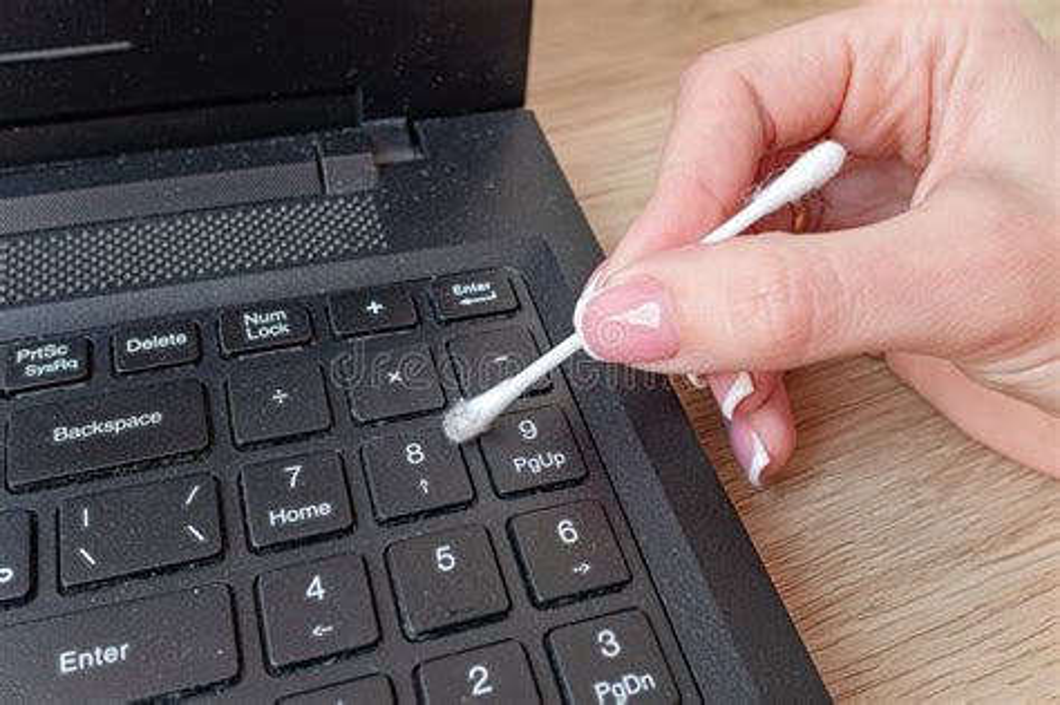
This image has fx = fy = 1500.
Query: Which one is physically bigger: the keyboard key near <106, 433>, or the cotton swab?
a. the keyboard key b. the cotton swab
Result: b
Query: open gripper how much for the arrow key near <316, 609>?
Result: 1.4 centimeters
Query: What's the depth of the arrow key near <316, 609> in this frame?
a. 31.7 centimeters b. 53.7 centimeters c. 18.7 centimeters d. 11.0 centimeters
Result: c
Query: Report the point-to-point distance between the cotton swab near <756, 209> and the keyboard key near <106, 433>.
a. 9.5 centimeters b. 6.6 centimeters
Result: a
